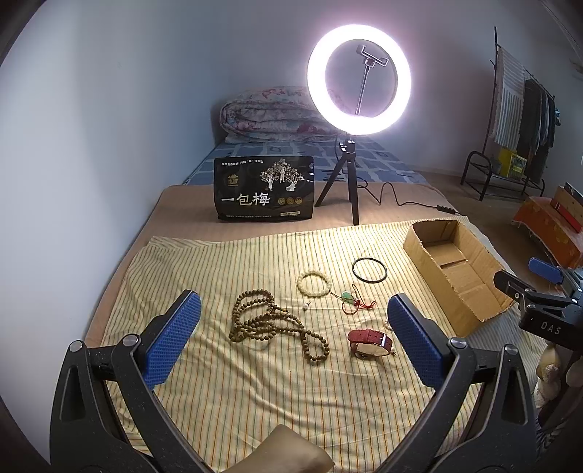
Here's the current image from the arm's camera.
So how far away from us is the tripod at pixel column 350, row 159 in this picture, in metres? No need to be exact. Roughly 0.50 metres.
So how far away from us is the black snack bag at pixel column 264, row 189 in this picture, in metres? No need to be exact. Roughly 0.51 metres.
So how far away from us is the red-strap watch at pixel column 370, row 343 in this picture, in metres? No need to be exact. Roughly 0.24 metres.
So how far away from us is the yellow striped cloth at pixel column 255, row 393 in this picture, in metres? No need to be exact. Roughly 0.23 metres.
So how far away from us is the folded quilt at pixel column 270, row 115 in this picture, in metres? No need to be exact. Roughly 1.12 metres.
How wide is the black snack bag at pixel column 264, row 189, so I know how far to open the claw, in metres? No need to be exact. I'd put it at 0.16 metres.
